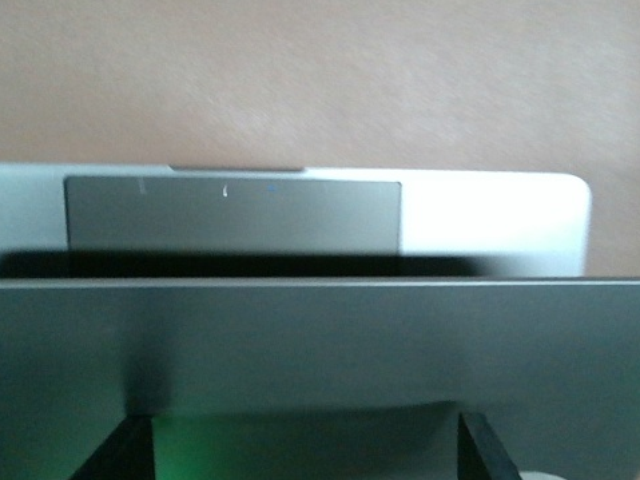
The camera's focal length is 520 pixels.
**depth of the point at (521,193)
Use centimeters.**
22.3

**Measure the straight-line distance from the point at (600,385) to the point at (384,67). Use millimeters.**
144

